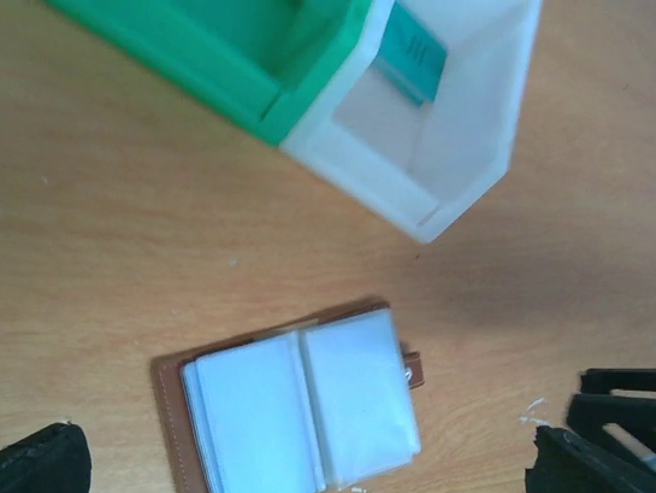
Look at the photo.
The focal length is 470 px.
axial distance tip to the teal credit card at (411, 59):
31 cm
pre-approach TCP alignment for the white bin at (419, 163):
8 cm to the right, 0 cm up
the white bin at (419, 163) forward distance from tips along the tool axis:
27 cm
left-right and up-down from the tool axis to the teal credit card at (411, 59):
7 cm to the right, 7 cm up
